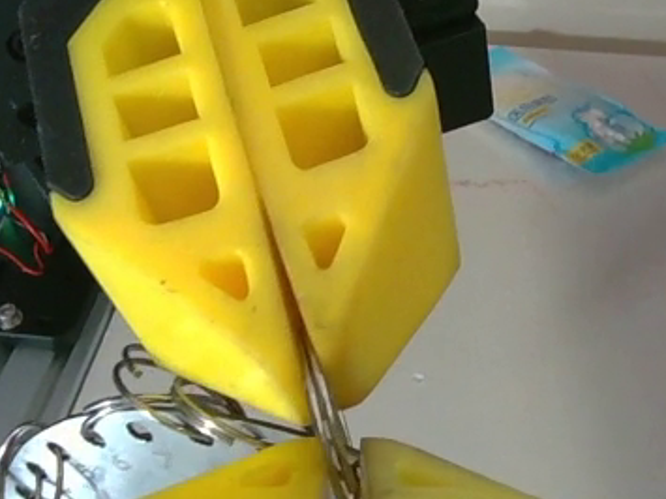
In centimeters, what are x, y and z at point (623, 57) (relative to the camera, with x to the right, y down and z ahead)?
(24.7, -16.4, 61.6)

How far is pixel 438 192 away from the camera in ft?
0.313

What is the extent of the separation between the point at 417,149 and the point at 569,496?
27.9 cm

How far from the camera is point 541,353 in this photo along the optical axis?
0.382 m

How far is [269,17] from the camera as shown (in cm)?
10.8

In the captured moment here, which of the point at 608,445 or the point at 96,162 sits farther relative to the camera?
the point at 608,445

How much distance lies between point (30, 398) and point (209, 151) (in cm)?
30.6

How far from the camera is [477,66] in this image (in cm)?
15.1

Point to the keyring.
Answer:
[323,426]

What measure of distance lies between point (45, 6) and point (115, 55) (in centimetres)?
1.7

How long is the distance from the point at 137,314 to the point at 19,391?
0.994 feet

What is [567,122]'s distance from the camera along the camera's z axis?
1.662 ft

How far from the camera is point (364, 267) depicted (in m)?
0.085

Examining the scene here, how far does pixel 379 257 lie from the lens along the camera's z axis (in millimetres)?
87

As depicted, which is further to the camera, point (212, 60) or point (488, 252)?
point (488, 252)

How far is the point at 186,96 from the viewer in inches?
3.87

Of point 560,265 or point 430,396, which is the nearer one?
point 430,396

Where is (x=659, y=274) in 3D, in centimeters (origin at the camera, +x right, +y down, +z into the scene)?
(18.9, 1.4, 42.6)
